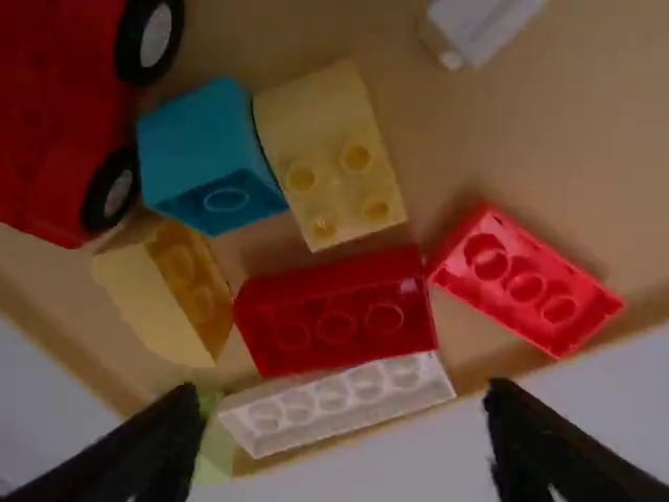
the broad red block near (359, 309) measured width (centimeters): 3.6
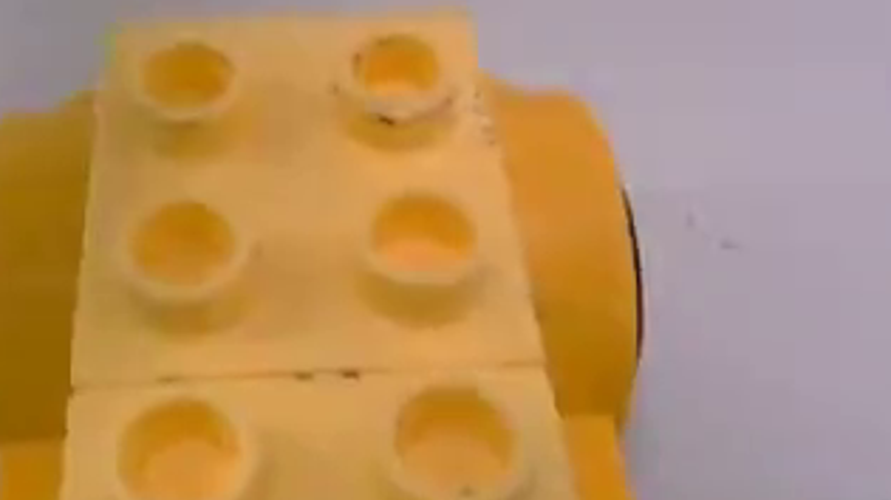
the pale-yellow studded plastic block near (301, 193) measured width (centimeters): 3.1
